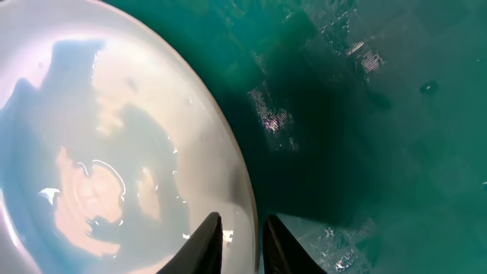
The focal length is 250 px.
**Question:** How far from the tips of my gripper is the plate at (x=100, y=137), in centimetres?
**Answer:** 8.5 centimetres.

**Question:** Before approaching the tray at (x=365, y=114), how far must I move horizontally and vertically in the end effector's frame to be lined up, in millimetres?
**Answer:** Right by 46 millimetres; up by 40 millimetres.

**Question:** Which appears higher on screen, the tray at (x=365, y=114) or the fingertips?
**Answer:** The tray at (x=365, y=114).

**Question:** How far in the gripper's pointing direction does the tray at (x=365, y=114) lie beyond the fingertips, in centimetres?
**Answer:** 1.5 centimetres.

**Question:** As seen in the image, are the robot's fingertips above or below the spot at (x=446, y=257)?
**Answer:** Above.

